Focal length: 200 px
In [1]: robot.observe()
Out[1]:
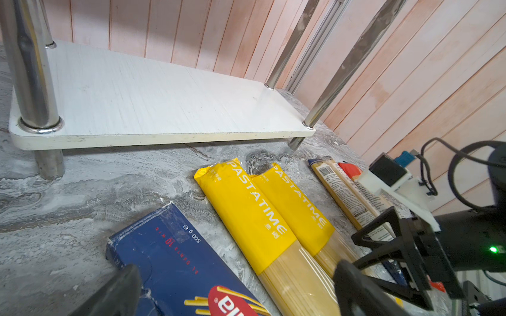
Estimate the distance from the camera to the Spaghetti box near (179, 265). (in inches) 6.7
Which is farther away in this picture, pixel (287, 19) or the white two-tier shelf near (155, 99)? pixel (287, 19)
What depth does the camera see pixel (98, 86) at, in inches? 9.4
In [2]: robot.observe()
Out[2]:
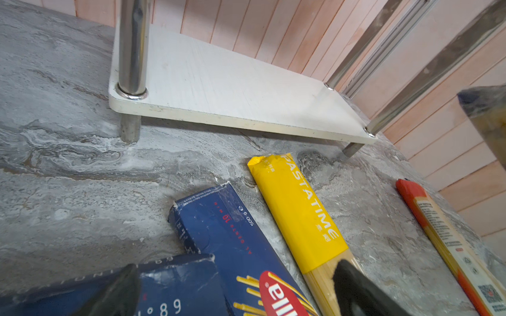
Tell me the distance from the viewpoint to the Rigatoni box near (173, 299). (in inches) 4.4
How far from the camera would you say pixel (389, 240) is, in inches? 14.3
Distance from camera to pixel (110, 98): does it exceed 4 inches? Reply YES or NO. YES.
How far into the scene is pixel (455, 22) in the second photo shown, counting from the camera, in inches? 25.4
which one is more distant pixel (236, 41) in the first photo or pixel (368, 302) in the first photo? pixel (236, 41) in the first photo
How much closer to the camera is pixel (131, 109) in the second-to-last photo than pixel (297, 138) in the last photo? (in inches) 7.7
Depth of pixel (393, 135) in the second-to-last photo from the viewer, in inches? 28.2
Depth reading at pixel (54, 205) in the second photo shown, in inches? 6.3
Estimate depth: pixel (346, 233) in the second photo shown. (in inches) 12.6
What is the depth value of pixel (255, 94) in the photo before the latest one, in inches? 18.7
